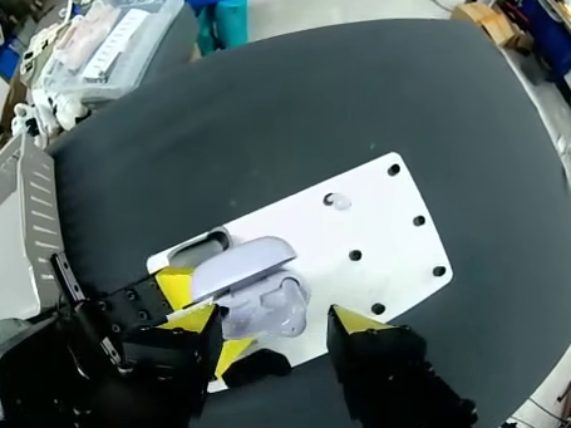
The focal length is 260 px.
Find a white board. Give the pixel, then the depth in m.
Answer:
[370,220], 0.259 m

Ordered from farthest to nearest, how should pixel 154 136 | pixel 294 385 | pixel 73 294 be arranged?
pixel 154 136
pixel 294 385
pixel 73 294

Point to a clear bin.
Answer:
(113, 38)

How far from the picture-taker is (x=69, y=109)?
496 millimetres

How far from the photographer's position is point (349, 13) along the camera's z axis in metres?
1.263

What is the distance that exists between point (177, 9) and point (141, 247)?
0.585m

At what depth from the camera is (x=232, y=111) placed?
0.289 meters

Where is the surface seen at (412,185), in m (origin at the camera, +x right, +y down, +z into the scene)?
(0.139, -0.031, 0.266)

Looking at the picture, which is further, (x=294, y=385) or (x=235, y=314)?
(x=294, y=385)

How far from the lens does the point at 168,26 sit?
0.468 meters

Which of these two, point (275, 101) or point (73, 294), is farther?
point (275, 101)

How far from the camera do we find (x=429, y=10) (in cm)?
130.8

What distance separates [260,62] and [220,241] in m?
0.236

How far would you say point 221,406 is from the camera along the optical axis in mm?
230

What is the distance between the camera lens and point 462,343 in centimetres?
24.3

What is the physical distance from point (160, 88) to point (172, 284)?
29.5 centimetres

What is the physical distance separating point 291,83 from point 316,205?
0.157 m

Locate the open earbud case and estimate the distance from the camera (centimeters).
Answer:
(260, 298), 11.4 centimeters

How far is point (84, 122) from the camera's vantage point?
0.956 feet

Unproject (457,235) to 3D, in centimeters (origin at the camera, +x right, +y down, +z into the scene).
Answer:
(20.4, 2.6, 26.6)

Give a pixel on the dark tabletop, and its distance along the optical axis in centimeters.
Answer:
[282,107], 29.0 centimeters

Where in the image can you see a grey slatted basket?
(0, 245)
